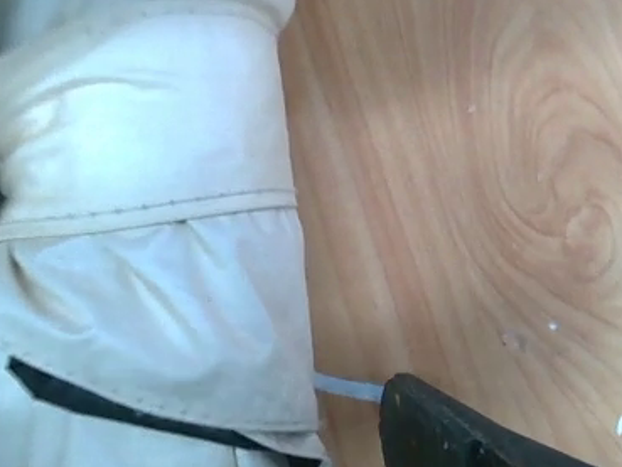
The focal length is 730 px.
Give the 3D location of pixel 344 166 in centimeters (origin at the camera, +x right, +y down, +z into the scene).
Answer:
(0.6, -1.4, 15.6)

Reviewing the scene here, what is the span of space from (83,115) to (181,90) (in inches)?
0.52

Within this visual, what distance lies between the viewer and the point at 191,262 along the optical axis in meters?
0.095

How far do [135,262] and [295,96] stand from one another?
0.072 meters

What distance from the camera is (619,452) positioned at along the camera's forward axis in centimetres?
15.7

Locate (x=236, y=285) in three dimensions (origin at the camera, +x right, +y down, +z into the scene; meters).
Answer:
(-0.010, 0.007, 0.097)

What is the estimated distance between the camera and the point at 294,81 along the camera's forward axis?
0.155 meters

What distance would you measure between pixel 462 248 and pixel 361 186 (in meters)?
0.025

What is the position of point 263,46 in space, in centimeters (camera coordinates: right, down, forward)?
(-0.7, -2.6, 10.6)

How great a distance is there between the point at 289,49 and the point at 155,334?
3.29 inches

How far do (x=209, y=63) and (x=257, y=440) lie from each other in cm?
5.1

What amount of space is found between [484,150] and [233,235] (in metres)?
0.077

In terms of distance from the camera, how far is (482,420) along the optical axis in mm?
113

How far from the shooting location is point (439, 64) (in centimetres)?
15.7

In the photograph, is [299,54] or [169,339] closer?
[169,339]

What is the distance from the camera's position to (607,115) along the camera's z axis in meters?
0.159

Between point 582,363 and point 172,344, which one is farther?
point 582,363

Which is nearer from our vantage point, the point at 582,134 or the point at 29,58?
the point at 29,58

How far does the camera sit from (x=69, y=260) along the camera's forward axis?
0.093 metres

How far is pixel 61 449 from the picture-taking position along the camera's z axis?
94 millimetres

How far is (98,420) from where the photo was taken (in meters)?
0.095
